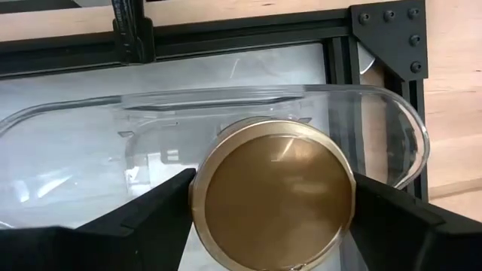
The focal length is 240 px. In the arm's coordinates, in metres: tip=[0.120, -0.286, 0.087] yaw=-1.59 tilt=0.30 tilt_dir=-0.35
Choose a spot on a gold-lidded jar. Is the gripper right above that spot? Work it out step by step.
Gold-lidded jar: at (273, 202)
Spot straight below the gripper: (266, 177)
Error right in the image ≈ -0.003 m
Error up in the image ≈ -0.002 m
Image right, in the arm's axes = (cos(yaw), sin(yaw)) = (cos(-1.59), sin(-1.59)) = (-0.019, -1.000)
Image up, in the arm's axes = (-sin(yaw), cos(yaw)) = (1.000, -0.019)
Move = error right · image right + error up · image up = -0.003 · (-0.019, -1.000) + (-0.002) · (1.000, -0.019) = (-0.002, 0.003) m
Target = tip + move = (0.120, -0.286) + (-0.002, 0.003) = (0.118, -0.283) m
Distance to move = √((-0.002)² + 0.003²) = 0.004 m
Lined up (within 0.02 m)? 0.004 < 0.02, so yes
